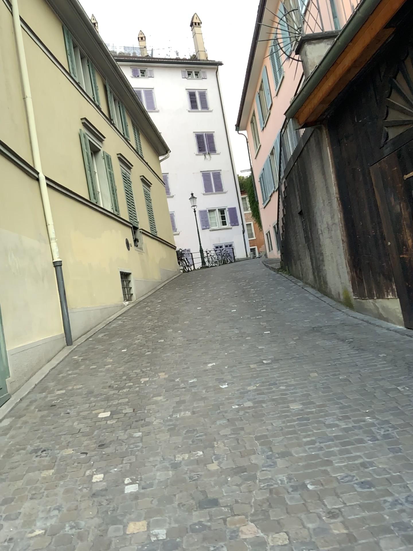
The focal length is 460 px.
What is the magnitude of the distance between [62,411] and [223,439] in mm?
1943

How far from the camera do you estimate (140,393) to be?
469 cm

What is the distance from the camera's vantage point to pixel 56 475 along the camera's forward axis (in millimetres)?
3084

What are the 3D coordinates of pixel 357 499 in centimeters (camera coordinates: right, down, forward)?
(78, 117, 239)

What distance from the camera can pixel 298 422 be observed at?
345cm

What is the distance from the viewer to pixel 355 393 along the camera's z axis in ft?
12.7

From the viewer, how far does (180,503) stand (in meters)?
2.56

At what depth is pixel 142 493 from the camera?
2.72 metres

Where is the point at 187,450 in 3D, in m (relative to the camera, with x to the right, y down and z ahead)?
(-0.14, 1.23, 3.22)

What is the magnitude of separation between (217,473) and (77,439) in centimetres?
140

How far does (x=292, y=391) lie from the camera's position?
13.5 ft

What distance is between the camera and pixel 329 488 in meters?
2.52

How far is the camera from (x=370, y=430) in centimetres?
316

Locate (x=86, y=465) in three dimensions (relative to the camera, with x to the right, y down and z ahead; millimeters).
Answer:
(-842, 1326, 3191)
